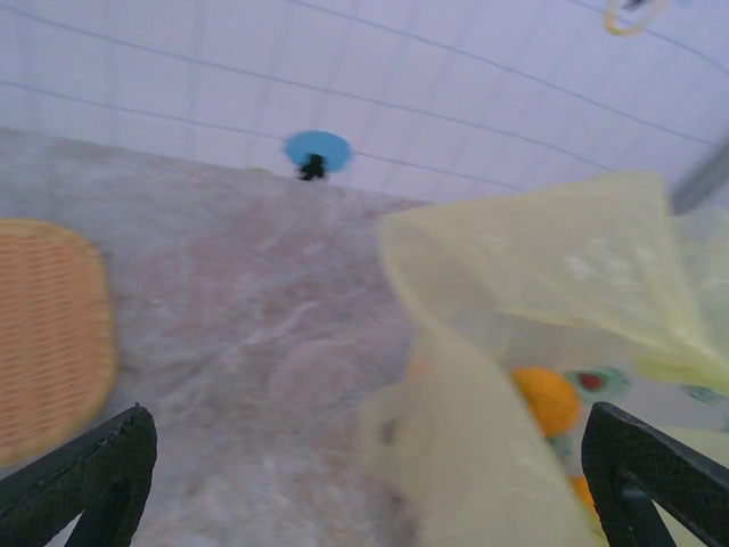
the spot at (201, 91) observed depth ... 48.2cm.
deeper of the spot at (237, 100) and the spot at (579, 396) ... The spot at (237, 100).
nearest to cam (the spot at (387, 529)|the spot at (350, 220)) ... The spot at (387, 529).
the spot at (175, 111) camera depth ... 49.2cm.
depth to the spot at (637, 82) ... 58.6cm.
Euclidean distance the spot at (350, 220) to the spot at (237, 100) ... 18.6cm.
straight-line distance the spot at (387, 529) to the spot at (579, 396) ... 19.8cm.
